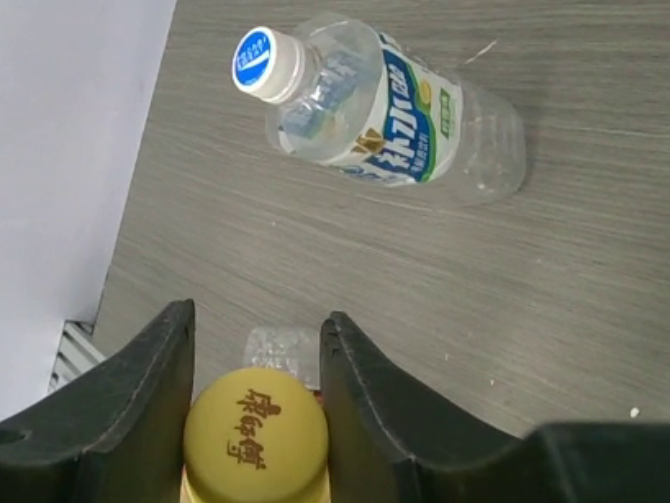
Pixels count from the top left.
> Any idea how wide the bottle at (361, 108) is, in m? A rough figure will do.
approximately 0.07 m
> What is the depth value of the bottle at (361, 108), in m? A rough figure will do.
approximately 0.29 m
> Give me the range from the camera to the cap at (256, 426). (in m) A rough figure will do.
approximately 0.12 m
